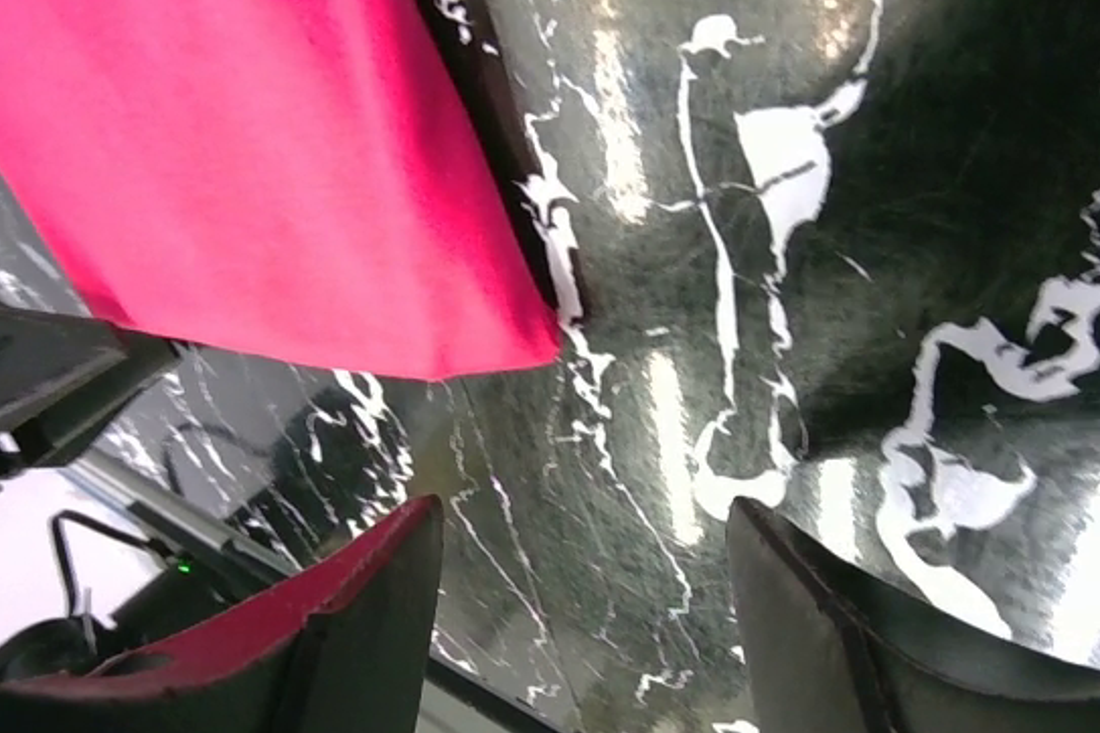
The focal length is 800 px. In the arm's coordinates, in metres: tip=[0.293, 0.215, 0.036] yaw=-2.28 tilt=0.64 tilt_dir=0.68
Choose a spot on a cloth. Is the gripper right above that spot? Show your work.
Cloth: pixel (211, 104)
Where the gripper would land: (662, 428)
Error right in the image ≈ -0.097 m
Error up in the image ≈ 0.054 m
Image right, in the arm's axes = (cos(yaw), sin(yaw)) = (cos(-2.28), sin(-2.28)) = (-0.651, -0.759)
Image up, in the arm's axes = (-sin(yaw), cos(yaw)) = (0.759, -0.651)
Move = error right · image right + error up · image up = -0.097 · (-0.651, -0.759) + 0.054 · (0.759, -0.651) = (0.104, 0.038) m
Target = tip + move = (0.293, 0.215) + (0.104, 0.038) = (0.397, 0.253) m
Length of the move = √(0.104² + 0.038²) = 0.111 m
Lined up (within 0.02 m)? 0.111 ≥ 0.02, so no
